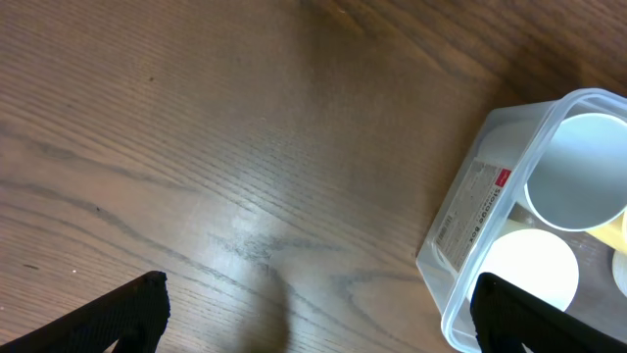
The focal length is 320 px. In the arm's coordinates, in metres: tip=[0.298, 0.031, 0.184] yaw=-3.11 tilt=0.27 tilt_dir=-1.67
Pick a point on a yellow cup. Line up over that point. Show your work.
Yellow cup: at (610, 233)
Where the gripper would land: (306, 174)
Gap right in the image ≈ 0.211 m
Gap up in the image ≈ -0.027 m
Image right, in the arm's axes = (cos(yaw), sin(yaw)) = (cos(-3.11), sin(-3.11)) = (-1.000, -0.032)
Image up, in the arm's axes = (-sin(yaw), cos(yaw)) = (0.032, -1.000)
Move = gap right × image right + gap up × image up = 0.211 × (-1.000, -0.032) + (-0.027) × (0.032, -1.000) = (-0.212, 0.020) m
Goal = tip + move = (0.298, 0.031) + (-0.212, 0.020) = (0.086, 0.051) m
Distance to move = √((-0.212)² + 0.020²) = 0.213 m
Lined up before the move (within 0.02 m)? 0.213 ≥ 0.02, so no
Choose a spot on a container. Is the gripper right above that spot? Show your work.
Container: at (486, 190)
Where the gripper would land: (306, 174)
Gap right in the image ≈ 0.125 m
Gap up in the image ≈ 0.001 m
Image right, in the arm's axes = (cos(yaw), sin(yaw)) = (cos(-3.11), sin(-3.11)) = (-1.000, -0.032)
Image up, in the arm's axes = (-sin(yaw), cos(yaw)) = (0.032, -1.000)
Move = gap right × image right + gap up × image up = 0.125 × (-1.000, -0.032) + 0.001 × (0.032, -1.000) = (-0.125, -0.005) m
Goal = tip + move = (0.298, 0.031) + (-0.125, -0.005) = (0.173, 0.026) m
Distance to move = √((-0.125)² + (-0.005)²) = 0.125 m
Lined up (within 0.02 m)? 0.125 ≥ 0.02, so no
